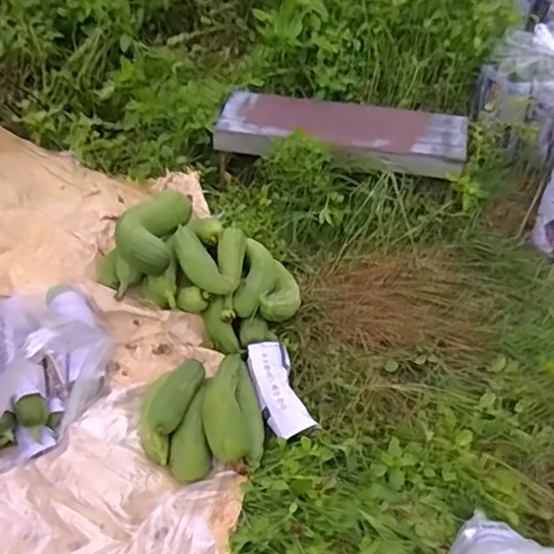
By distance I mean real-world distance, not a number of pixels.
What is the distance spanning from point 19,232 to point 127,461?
1.840ft

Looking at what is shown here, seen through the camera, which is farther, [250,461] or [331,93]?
[331,93]

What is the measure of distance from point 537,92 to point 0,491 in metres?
1.27

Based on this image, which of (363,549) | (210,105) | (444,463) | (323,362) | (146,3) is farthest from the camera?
(146,3)

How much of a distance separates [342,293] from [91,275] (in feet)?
1.58

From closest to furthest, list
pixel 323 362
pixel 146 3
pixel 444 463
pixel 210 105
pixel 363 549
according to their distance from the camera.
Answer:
pixel 363 549
pixel 444 463
pixel 323 362
pixel 210 105
pixel 146 3

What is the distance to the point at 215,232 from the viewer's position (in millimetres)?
1068

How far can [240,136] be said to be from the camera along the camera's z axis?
1.25 metres

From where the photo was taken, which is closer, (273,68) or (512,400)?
(512,400)

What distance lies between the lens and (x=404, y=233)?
3.968 ft

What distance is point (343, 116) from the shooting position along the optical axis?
1.35 metres

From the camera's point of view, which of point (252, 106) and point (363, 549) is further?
point (252, 106)

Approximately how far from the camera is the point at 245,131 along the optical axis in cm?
126.0

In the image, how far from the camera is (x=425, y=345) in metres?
0.97

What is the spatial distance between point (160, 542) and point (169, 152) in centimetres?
84.1

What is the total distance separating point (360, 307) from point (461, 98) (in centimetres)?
60.5

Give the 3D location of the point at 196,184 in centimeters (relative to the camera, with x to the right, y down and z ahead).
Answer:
(-16.3, -17.9, 122.4)

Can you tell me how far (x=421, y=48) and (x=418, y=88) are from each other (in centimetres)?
7.9

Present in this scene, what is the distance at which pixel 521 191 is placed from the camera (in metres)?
1.33

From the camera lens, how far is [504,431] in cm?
84.7

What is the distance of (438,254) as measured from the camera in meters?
1.18

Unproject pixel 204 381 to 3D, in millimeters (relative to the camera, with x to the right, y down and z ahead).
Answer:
(-118, 169, 933)

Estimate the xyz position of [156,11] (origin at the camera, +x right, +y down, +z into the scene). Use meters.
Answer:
(-0.317, -0.684, 1.676)
